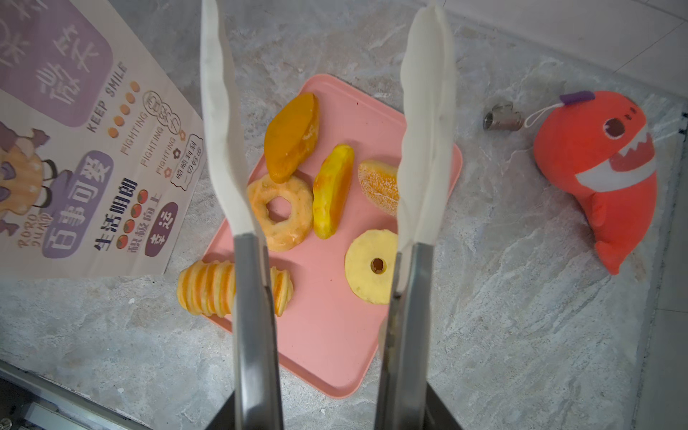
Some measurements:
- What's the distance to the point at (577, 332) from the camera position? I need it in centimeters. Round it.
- approx. 34 centimeters
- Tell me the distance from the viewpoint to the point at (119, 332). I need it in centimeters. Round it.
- approx. 34 centimeters
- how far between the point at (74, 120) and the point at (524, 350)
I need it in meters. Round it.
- approx. 0.56 meters
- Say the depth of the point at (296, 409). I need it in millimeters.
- approx. 326 millimeters
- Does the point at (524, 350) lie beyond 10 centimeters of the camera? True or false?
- true
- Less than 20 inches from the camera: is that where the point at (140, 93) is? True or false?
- true
